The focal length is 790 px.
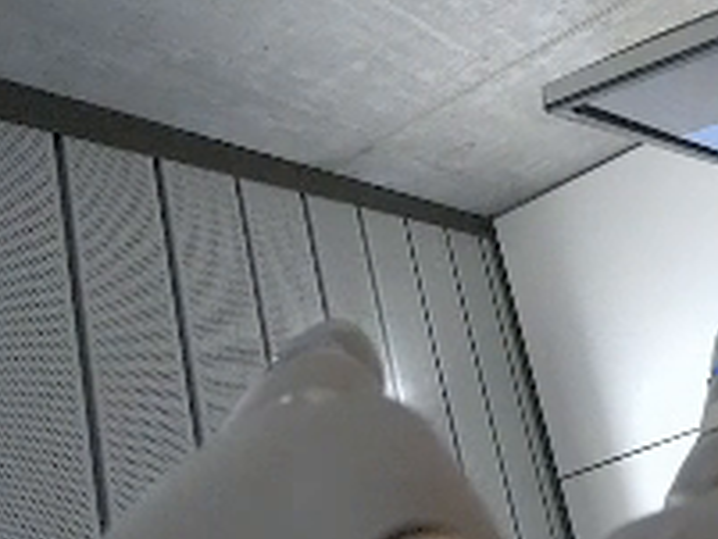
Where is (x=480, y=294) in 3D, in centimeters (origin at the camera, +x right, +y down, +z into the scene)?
(38.8, 7.5, 255.0)

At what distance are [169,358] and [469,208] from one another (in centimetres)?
121.4

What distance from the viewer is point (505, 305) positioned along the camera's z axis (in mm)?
2649

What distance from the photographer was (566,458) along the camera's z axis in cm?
248.4

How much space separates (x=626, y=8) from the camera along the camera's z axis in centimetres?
177.6

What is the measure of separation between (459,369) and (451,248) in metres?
0.380

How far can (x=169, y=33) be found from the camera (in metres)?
1.665

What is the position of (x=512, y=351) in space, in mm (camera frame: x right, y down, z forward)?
(496, 248, 2575)

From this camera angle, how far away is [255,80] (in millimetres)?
1843

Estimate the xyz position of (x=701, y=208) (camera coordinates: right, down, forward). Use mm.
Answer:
(1034, -171, 2265)

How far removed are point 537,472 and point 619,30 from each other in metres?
1.273

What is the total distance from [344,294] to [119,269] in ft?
1.851

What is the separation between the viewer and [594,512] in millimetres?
2401

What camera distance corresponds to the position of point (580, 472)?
2447 mm

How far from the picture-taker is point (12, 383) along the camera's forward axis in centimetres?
154.5

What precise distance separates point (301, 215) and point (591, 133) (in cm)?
86.7

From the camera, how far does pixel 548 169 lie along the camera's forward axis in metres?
2.494
